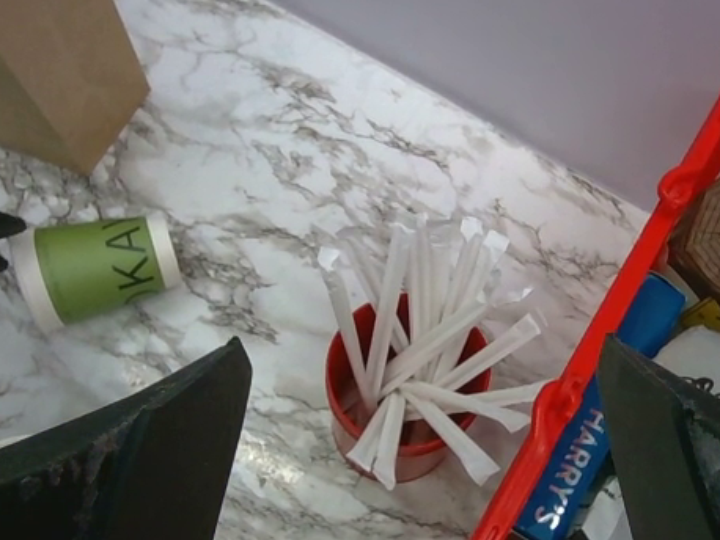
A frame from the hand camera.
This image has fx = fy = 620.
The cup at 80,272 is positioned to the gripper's left.
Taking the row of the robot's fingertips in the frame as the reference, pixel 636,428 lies below it.
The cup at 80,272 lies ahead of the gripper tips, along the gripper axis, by 23 centimeters.
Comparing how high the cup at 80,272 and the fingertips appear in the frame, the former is higher.
